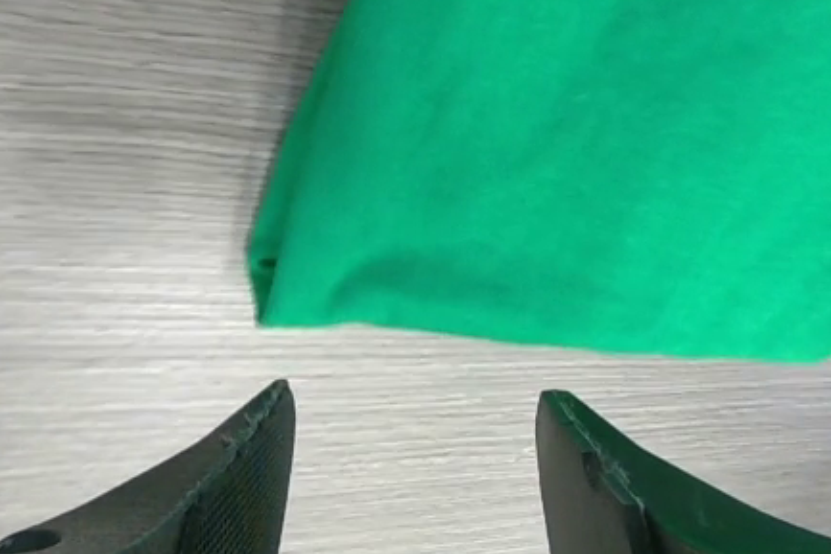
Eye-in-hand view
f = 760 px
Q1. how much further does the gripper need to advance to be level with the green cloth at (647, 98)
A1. About 0.080 m.

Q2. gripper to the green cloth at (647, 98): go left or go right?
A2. Right.

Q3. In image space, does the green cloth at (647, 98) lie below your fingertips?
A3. No.

